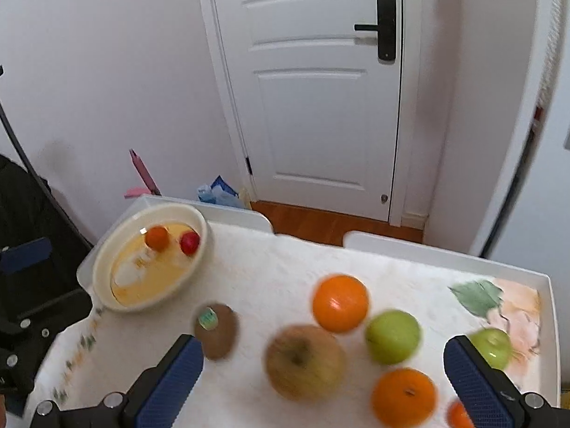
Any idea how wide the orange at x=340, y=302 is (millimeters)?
55 millimeters.

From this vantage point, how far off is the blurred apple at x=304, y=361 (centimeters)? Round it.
22 centimeters.

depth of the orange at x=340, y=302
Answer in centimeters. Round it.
27 centimeters.

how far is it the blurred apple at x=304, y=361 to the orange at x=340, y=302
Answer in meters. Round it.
0.07 meters.

